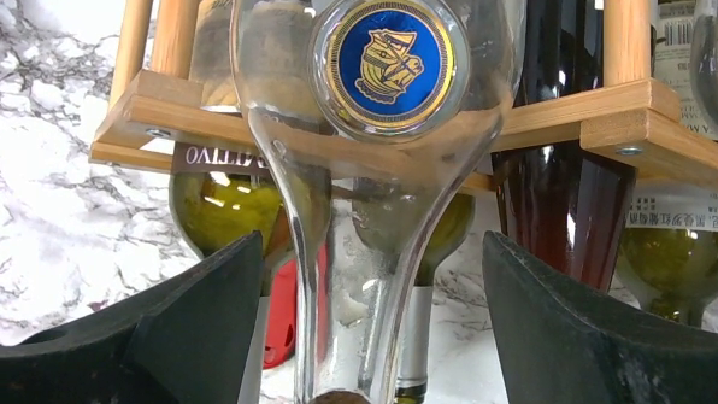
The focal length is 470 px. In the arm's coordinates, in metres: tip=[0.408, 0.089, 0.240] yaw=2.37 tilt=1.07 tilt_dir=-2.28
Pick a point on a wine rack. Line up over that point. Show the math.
Wine rack: pixel (157, 113)
Spot straight below the gripper: (370, 243)
Offset right in the picture ≈ -0.065 m
Offset up in the picture ≈ 0.041 m
Picture right, in the arm's axes = (cos(yaw), sin(yaw)) = (cos(2.37), sin(2.37)) = (-0.717, 0.697)
Picture up, in the arm's axes = (-sin(yaw), cos(yaw)) = (-0.697, -0.717)
Move = offset right · picture right + offset up · picture up = -0.065 · (-0.717, 0.697) + 0.041 · (-0.697, -0.717) = (0.018, -0.075) m
New position = tip + move = (0.408, 0.089) + (0.018, -0.075) = (0.426, 0.014) m
Length of the move = √(0.018² + (-0.075)²) = 0.077 m
Lined up before the move (within 0.02 m)? 0.077 ≥ 0.02, so no
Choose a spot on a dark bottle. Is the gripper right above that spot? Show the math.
Dark bottle: pixel (561, 205)
Spot straight below the gripper: (370, 243)
Offset right in the picture ≈ 0.073 m
Offset up in the picture ≈ 0.018 m
Picture right, in the arm's axes = (cos(yaw), sin(yaw)) = (cos(2.37), sin(2.37)) = (-0.717, 0.697)
Picture up, in the arm's axes = (-sin(yaw), cos(yaw)) = (-0.697, -0.717)
Move = offset right · picture right + offset up · picture up = 0.073 · (-0.717, 0.697) + 0.018 · (-0.697, -0.717) = (-0.065, 0.038) m
New position = tip + move = (0.408, 0.089) + (-0.065, 0.038) = (0.343, 0.127) m
Length of the move = √((-0.065)² + 0.038²) = 0.075 m
Lined up (within 0.02 m)? 0.075 ≥ 0.02, so no
